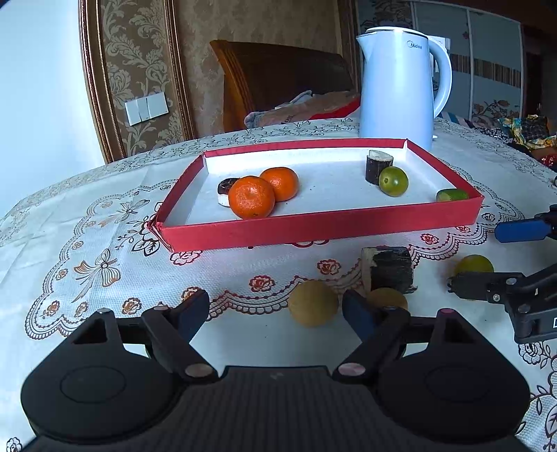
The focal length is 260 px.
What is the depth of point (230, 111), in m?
1.15
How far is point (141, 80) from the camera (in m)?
0.74
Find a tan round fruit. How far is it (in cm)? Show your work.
Position in the image: (312, 301)
Edges: (295, 287), (329, 320)
Size in pixels = √((329 − 295)² + (320 − 287)²) = 47 px
Real size ≈ 2.9 cm
Distance = focal length × real size ÷ size in pixels = 260 × 2.9 ÷ 47 = 16.0 cm
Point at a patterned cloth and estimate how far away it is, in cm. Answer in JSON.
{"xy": [80, 250], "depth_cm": 24.5}
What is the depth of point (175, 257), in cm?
22.3
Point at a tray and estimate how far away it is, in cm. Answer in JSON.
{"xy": [188, 211], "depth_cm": 28.1}
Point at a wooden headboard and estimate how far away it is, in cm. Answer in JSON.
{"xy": [264, 75], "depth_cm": 121.6}
